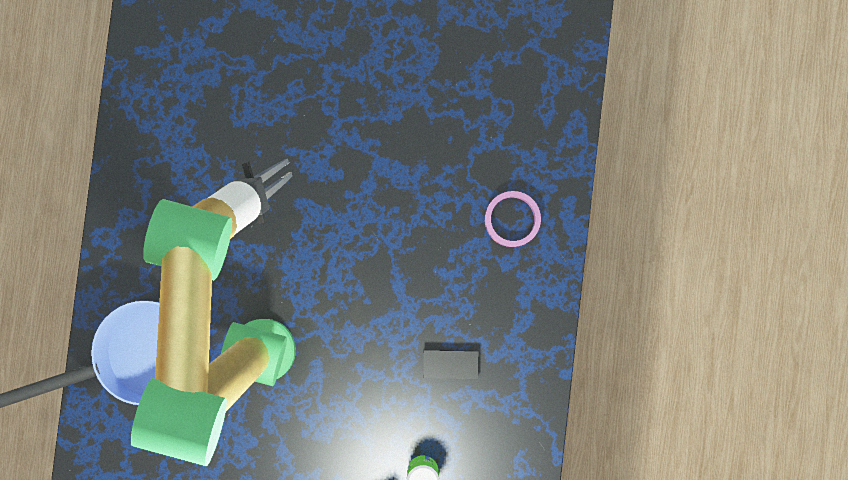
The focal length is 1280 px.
The estimated width of the roll of tape is 0.1 meters.
Going straight from the block at pixel (450,364) to the roll of tape at pixel (529,203) covers 0.3 meters.
By my estimate, the block is 2.2 meters from the camera.
